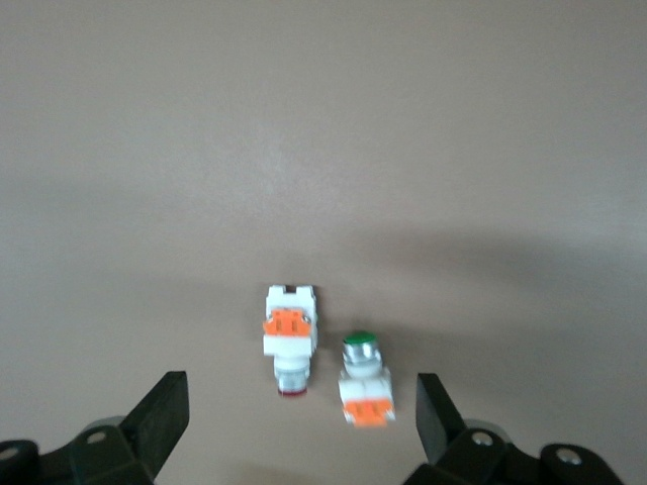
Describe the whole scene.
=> Two small white parts with orange sections lie near each other on a plain greyish-beige surface. One has a green end and the other a red end, and they point in opposite directions. Black gripper fingers reach in from the lower left and lower right.
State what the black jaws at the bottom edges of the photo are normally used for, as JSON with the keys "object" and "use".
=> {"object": "black gripper jaws", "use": "grasping and holding objects"}
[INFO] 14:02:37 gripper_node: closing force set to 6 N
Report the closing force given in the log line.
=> The closing force was set to 6 N.
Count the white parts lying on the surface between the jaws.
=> Two parts
For my depth test, please say which of the surface at (x=519, y=191) and the surface at (x=75, y=258) is the farther object.
=> The surface at (x=75, y=258)
Could you tell me how far apart the surface at (x=247, y=251) and the green cap near (x=360, y=337) really are?
=> About 4 inches
